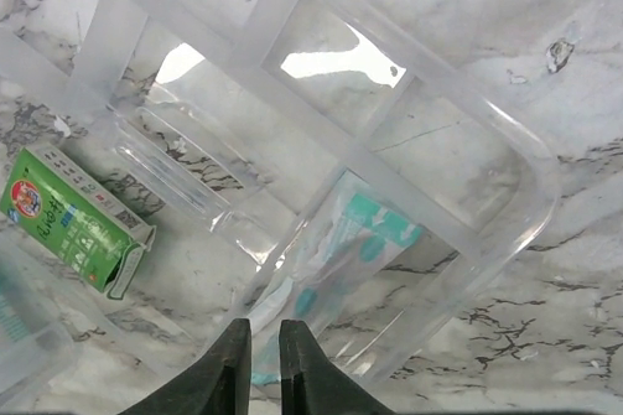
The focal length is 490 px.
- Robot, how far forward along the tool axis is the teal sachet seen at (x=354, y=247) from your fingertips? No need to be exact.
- 0.03 m
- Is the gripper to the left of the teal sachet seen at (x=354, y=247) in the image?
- yes
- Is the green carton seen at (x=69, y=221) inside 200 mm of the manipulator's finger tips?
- yes
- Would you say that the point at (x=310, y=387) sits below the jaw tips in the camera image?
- yes
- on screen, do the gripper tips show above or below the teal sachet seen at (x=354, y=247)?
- below
